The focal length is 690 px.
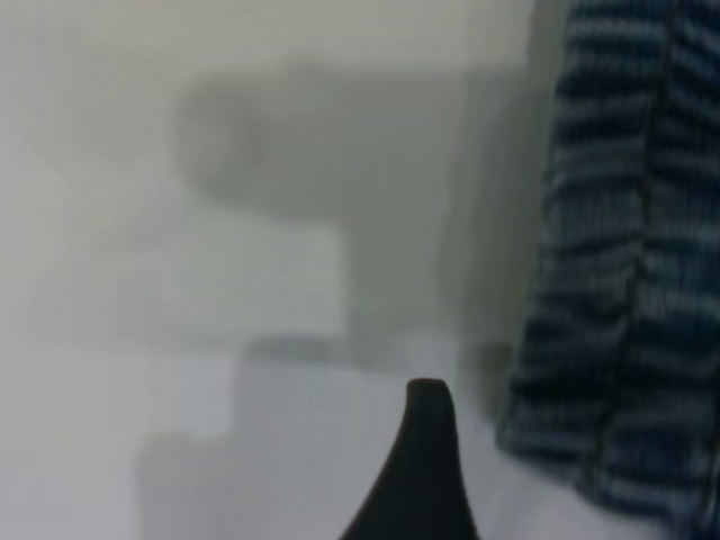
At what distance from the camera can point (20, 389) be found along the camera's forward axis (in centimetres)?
14.9

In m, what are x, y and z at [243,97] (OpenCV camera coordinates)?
(-0.026, -0.038, 0.145)

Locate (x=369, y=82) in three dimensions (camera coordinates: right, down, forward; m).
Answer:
(0.000, -0.041, 0.145)

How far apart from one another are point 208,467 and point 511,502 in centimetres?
6.7

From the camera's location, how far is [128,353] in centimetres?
15.0

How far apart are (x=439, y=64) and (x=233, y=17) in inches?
1.71

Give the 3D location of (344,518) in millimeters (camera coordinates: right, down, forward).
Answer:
(-5, 53, 152)

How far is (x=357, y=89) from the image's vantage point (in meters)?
0.14

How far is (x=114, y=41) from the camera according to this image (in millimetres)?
143

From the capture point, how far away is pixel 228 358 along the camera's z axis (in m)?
0.15

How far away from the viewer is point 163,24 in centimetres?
14.3

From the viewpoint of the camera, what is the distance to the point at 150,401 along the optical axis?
0.494ft

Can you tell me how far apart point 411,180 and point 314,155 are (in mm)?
21

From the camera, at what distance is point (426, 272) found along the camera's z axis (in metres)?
0.15

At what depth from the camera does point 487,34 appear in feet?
0.47

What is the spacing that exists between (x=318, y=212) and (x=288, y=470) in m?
0.06

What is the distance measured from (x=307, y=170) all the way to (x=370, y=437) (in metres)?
0.06
